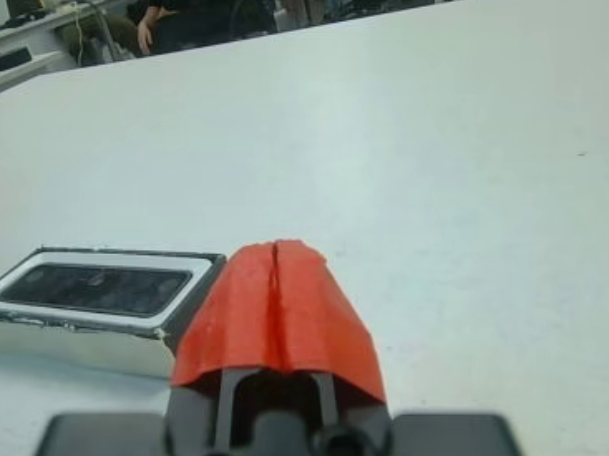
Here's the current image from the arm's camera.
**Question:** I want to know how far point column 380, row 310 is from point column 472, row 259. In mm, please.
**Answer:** 46mm.

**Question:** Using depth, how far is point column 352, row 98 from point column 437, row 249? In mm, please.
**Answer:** 240mm.

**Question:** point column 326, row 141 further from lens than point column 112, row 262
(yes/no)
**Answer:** Yes.

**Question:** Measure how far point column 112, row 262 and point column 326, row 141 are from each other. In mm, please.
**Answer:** 188mm.

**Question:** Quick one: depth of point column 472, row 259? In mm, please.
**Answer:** 201mm.

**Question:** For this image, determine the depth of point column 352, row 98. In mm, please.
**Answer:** 423mm.

